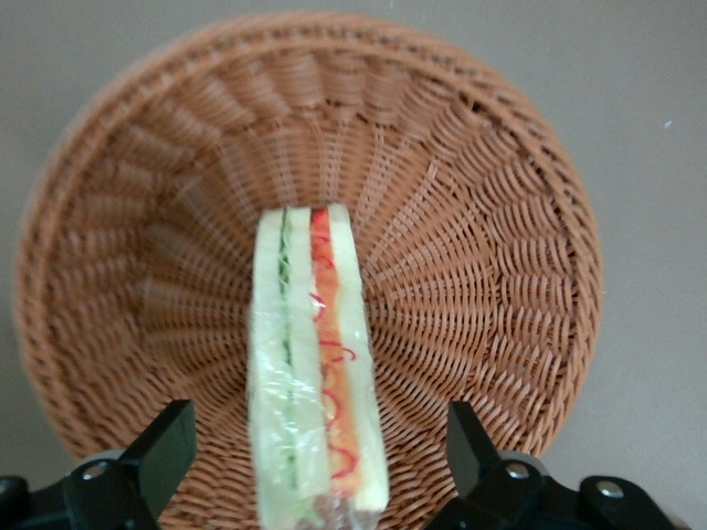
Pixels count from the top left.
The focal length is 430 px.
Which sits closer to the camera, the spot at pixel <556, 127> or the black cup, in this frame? This image doesn't seem to have a black cup in it.
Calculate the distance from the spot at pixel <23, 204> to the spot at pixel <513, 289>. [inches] about 11.4 inches
